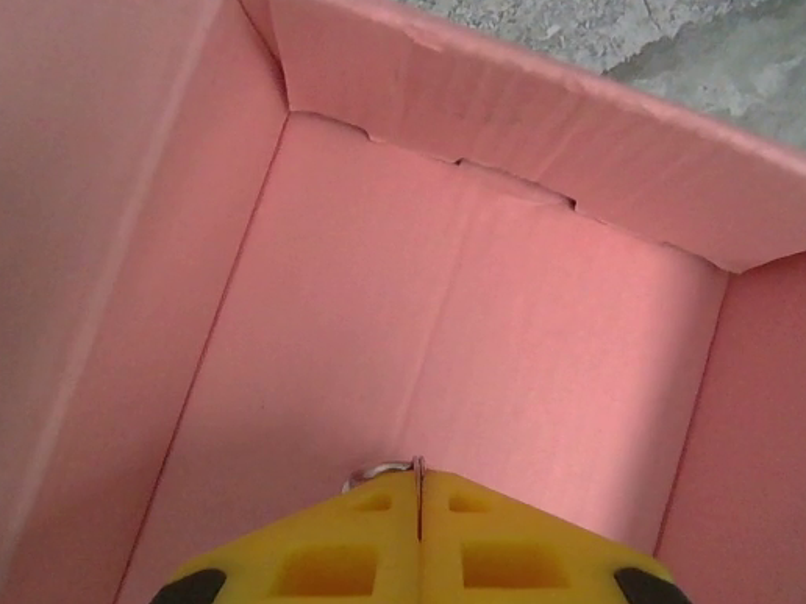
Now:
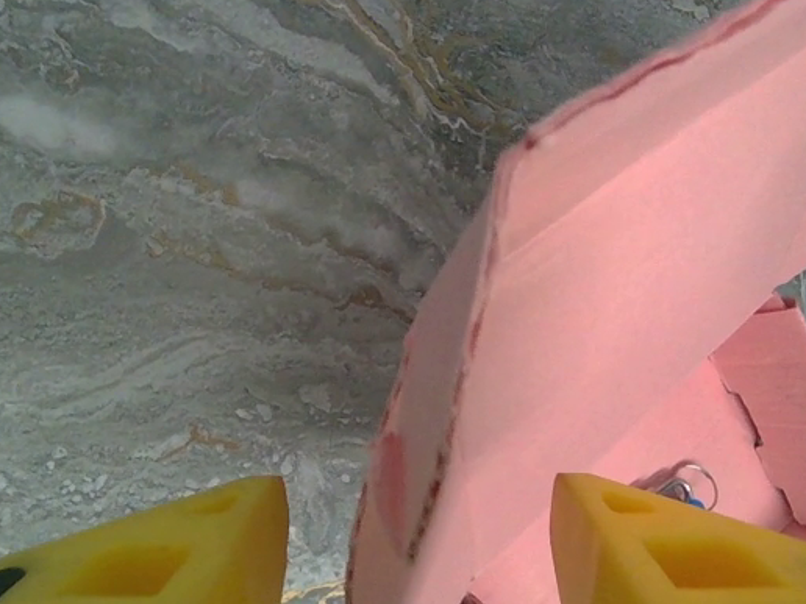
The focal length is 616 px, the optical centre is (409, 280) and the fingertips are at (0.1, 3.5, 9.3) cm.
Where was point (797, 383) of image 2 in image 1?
[456, 91]
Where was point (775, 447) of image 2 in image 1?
[588, 194]
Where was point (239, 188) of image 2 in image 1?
out of view
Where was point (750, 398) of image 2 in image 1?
[477, 153]
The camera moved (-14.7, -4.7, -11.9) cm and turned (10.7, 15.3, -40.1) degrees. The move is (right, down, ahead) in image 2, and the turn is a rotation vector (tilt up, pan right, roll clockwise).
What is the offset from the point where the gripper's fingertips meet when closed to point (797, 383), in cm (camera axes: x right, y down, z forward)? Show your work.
Match in image 1: (456, 91)
Lens distortion: small
Without the rotation = (456, 91) rotated by (-10.7, -15.3, 40.1) degrees = (373, 221)
Shift in x = 373 - 797 = -424 px
Pixels from centre = 373 - 409 = -36 px
Depth = (focal length * move right - pixels from centre * move ahead) / shift = (616 * (-14.7) - (-36) * (-11.9)) / (-424) = (-9055.2 - 428.4) / (-424) = -9483.6 / (-424) = 22.4 cm
Right of the camera ~ 14.3 cm
Down from the camera ~ 3.8 cm
Offset = (right, down, depth) - fingertips = (14.3, 3.8, 22.4) - (0.1, 3.5, 9.3) = (14.2, 0.3, 13.1) cm
Between the fingers? no
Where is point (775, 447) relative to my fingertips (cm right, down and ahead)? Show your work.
Match in image 1: (588, 194)
Lens distortion: small
Without the rotation = (588, 194) rotated by (-10.7, -15.3, 40.1) degrees = (406, 378)
Shift in x = 406 - 775 = -369 px
Pixels from centre = 406 - 409 = -3 px
Depth = (focal length * move right - pixels from centre * move ahead) / shift = (616 * (-14.7) - (-3) * (-11.9)) / (-369) = (-9055.2 - 35.7) / (-369) = -9090.9 / (-369) = 24.6 cm
Right of the camera ~ 14.8 cm
Down from the camera ~ 6.8 cm
Offset = (right, down, depth) - fingertips = (14.8, 6.8, 24.6) - (0.1, 3.5, 9.3) = (14.7, 3.3, 15.3) cm
Between the fingers? no
